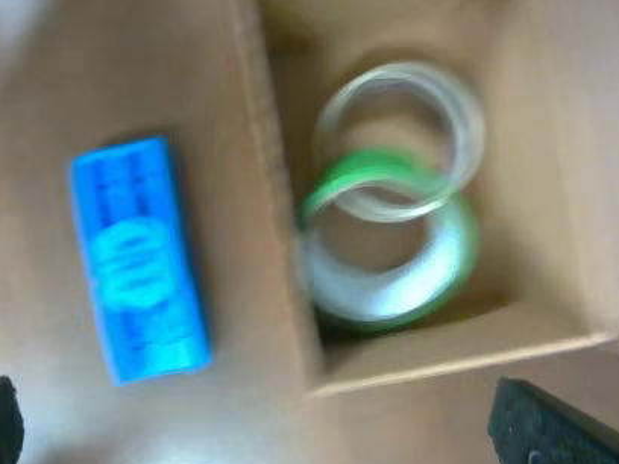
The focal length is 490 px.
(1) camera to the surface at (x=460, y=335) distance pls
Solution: Approximately 26.3 centimeters.
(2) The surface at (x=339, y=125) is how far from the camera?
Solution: Approximately 31.9 centimeters.
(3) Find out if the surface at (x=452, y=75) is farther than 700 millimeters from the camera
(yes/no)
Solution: No.
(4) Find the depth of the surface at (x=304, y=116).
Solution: Approximately 31.8 centimeters.
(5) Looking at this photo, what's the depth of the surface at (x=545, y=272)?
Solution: Approximately 26.3 centimeters.
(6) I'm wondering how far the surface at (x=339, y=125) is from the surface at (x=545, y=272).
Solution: Approximately 14.6 centimeters.
